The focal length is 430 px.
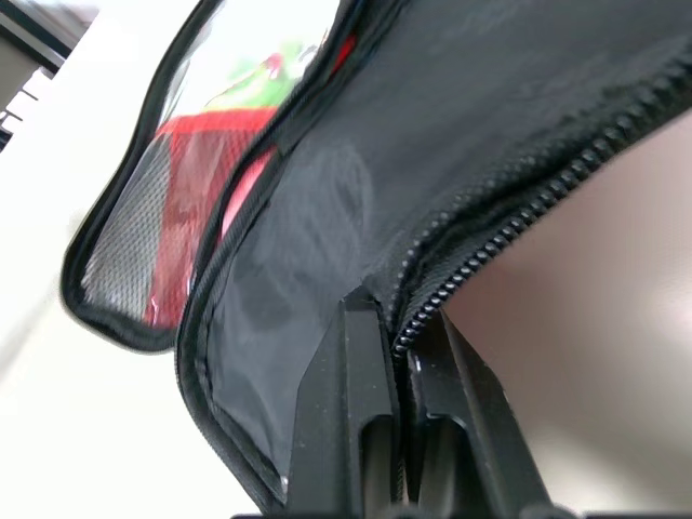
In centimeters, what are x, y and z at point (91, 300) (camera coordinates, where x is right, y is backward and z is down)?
(-13.0, -22.0, 2.2)

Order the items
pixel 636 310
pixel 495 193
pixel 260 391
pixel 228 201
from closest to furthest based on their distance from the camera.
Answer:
pixel 495 193 → pixel 636 310 → pixel 260 391 → pixel 228 201

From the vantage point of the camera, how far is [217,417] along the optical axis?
143 millimetres

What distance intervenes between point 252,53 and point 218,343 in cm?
15.4

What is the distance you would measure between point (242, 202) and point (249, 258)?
26mm

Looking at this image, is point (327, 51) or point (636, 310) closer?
point (636, 310)

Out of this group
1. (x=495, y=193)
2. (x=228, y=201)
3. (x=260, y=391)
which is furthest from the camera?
(x=228, y=201)

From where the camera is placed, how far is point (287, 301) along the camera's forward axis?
0.139 metres

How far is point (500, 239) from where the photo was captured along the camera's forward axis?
0.066m

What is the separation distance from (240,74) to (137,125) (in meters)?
0.096

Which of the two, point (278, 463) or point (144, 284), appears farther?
point (144, 284)

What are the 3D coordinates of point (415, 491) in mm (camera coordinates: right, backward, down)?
(11, -65, 36)

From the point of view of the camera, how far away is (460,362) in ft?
0.221

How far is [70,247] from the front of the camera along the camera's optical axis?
245mm

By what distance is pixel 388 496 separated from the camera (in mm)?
61

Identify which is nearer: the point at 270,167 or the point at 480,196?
the point at 480,196

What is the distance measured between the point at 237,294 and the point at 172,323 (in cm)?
4.9

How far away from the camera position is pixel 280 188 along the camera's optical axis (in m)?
0.162

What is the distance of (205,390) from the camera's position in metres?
0.153

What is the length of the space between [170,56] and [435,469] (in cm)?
30.9

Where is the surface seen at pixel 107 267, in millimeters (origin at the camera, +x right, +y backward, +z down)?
(-122, -220, 5)

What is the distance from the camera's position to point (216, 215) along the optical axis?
0.183m

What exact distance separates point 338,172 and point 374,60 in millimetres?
52
